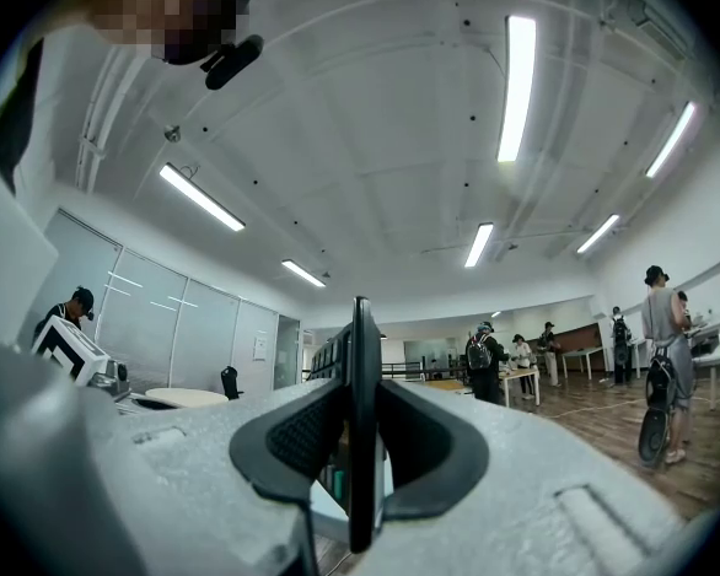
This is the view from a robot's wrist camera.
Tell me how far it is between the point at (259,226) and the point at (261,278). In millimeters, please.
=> 1209 millimeters
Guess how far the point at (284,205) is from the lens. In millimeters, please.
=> 2917 millimeters
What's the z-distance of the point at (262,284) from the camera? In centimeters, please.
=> 392.1 centimeters
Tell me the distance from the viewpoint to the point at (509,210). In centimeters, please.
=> 264.7 centimeters
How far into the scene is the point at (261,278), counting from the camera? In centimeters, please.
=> 390.3 centimeters
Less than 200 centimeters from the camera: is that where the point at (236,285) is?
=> no
